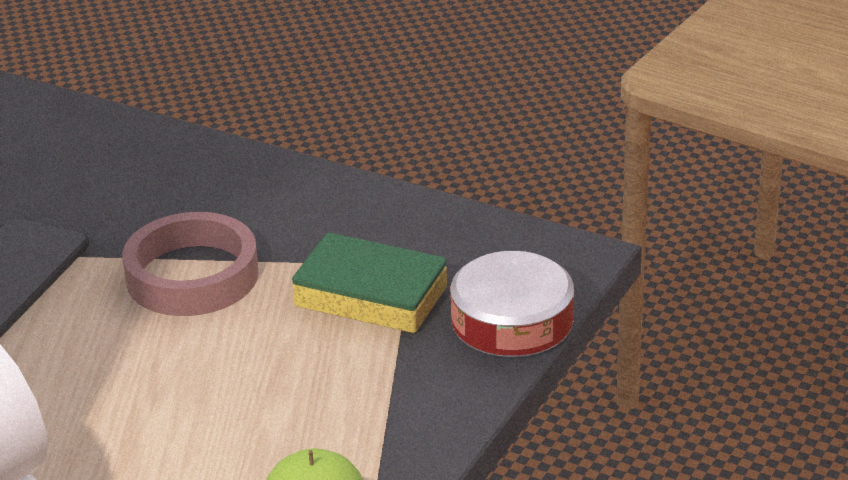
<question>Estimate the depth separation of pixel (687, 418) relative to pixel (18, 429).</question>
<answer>4.2 ft</answer>
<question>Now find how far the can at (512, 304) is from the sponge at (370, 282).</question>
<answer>0.3 ft</answer>
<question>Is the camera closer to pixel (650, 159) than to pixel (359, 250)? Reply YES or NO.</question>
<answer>NO</answer>
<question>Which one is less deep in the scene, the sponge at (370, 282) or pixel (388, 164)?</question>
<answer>the sponge at (370, 282)</answer>
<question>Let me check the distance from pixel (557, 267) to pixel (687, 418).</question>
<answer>3.5 ft</answer>
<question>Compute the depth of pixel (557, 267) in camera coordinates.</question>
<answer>4.4 ft</answer>
